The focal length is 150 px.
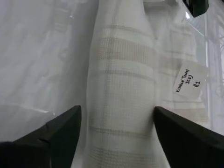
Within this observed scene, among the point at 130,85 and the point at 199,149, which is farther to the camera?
the point at 130,85

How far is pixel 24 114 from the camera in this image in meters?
0.118

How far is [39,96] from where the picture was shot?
0.126 metres

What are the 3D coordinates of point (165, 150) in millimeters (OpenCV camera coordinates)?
(32, 39, 91)

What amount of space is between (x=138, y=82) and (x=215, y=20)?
420 millimetres

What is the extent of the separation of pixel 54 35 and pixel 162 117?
0.399ft

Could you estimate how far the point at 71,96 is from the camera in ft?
0.466

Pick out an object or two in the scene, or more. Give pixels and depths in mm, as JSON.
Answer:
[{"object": "small handwritten tag", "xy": [189, 80], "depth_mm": 211}]

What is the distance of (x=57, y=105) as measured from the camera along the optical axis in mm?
133

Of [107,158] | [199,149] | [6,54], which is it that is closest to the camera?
[199,149]

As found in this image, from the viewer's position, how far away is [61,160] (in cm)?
6.7

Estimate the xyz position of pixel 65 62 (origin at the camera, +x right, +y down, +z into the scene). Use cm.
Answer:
(-4.5, -2.1, 14.6)

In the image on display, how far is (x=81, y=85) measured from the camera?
0.150 m

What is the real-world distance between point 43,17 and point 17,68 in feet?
0.186

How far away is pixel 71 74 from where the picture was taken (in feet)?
0.481

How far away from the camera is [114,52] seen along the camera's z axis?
115 mm

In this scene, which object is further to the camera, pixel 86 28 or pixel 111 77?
pixel 86 28

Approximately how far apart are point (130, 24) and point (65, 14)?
7.4 centimetres
